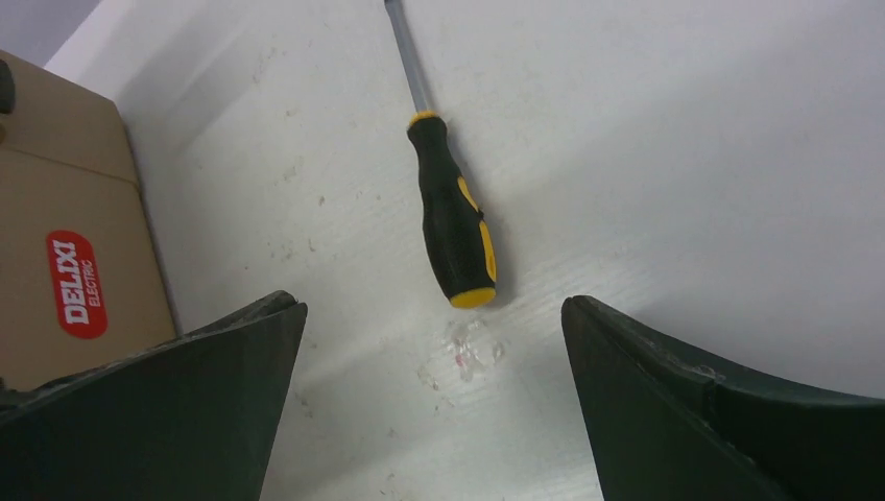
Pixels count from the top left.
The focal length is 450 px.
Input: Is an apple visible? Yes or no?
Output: no
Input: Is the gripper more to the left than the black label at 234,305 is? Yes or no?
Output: not in view
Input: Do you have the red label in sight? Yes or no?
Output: yes
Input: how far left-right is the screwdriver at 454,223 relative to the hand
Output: right: 1.0 centimetres
